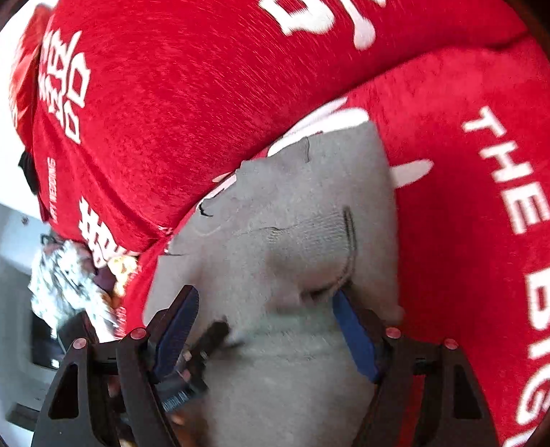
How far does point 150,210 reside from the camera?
42.0 centimetres

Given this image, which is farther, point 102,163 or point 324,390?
point 102,163

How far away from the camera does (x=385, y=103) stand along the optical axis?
176 mm

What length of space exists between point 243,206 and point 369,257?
0.17 metres

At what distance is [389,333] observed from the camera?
0.07m

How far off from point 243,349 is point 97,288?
0.84 metres

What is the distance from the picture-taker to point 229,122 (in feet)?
0.81

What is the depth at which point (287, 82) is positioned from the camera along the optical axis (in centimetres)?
20.3

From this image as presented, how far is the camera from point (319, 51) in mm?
167

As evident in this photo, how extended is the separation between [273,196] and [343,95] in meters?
0.16

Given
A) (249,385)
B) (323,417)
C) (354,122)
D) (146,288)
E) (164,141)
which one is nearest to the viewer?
(323,417)

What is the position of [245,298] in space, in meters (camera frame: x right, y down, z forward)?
(-0.025, 0.062, 0.176)

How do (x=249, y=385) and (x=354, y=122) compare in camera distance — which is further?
(x=354, y=122)

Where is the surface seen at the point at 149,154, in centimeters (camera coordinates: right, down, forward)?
(-18.8, -10.6, 28.8)

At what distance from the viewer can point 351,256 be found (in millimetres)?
122

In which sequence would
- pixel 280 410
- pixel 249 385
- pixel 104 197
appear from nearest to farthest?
1. pixel 280 410
2. pixel 249 385
3. pixel 104 197

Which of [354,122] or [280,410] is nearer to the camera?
[280,410]

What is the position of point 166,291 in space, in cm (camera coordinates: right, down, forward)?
(-17.8, 11.1, 32.3)

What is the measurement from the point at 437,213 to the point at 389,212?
0.03 metres

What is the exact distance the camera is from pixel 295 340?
0.13 meters

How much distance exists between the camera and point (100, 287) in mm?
647

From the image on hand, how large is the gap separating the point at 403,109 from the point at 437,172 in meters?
0.08

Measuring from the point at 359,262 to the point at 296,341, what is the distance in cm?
6.6
